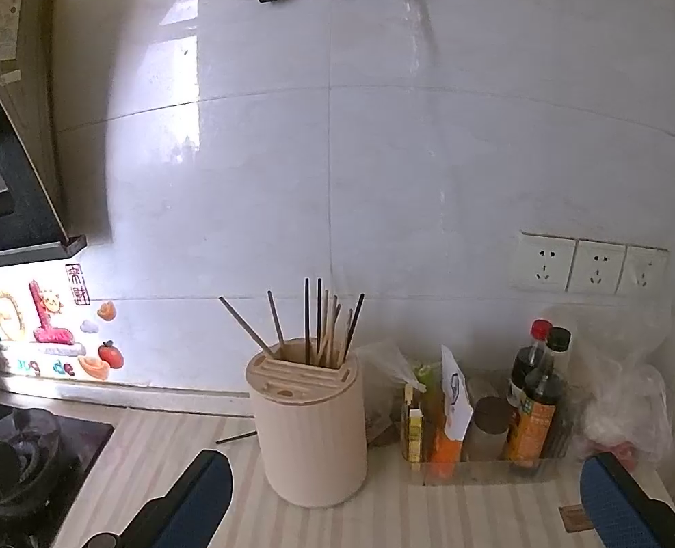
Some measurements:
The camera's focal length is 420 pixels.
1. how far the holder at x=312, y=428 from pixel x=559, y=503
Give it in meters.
approximately 0.389 m
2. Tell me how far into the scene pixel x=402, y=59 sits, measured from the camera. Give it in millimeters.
approximately 470 mm
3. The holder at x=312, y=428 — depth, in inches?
approximately 18.6 in
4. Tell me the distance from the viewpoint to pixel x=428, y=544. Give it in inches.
approximately 18.2 in
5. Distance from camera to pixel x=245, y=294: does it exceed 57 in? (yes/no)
no
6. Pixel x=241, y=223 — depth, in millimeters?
approximately 581 mm
